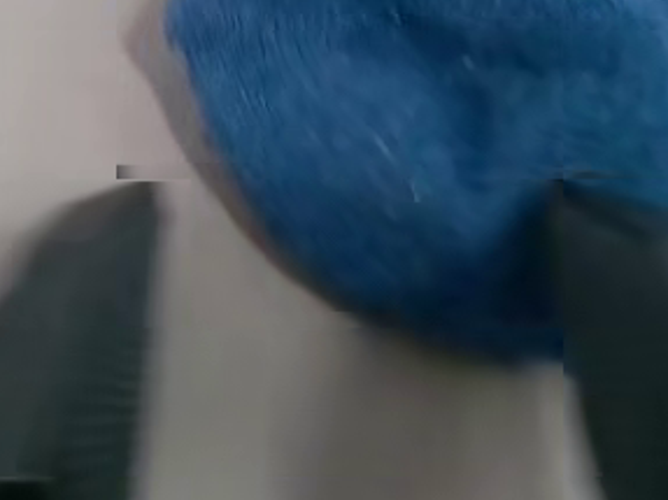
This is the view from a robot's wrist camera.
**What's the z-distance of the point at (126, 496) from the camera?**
about 8.6 cm

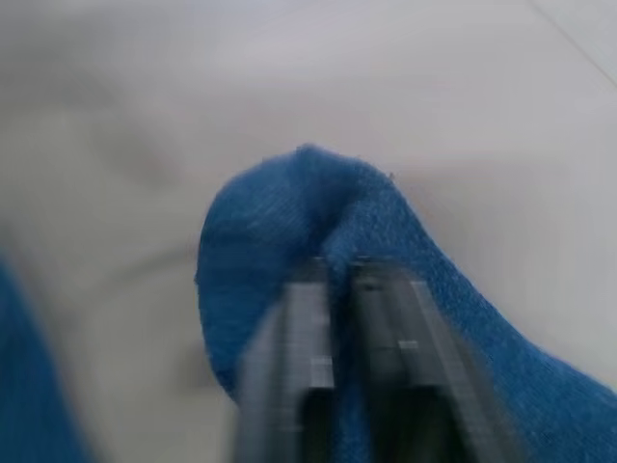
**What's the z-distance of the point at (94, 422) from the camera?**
about 10.9 cm

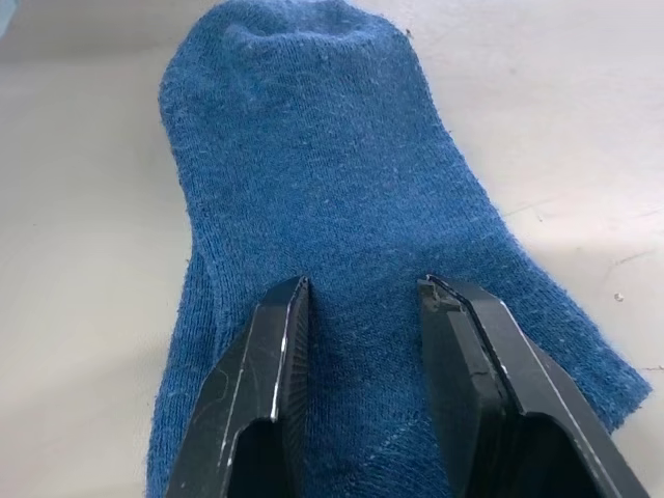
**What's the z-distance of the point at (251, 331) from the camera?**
about 7.3 cm

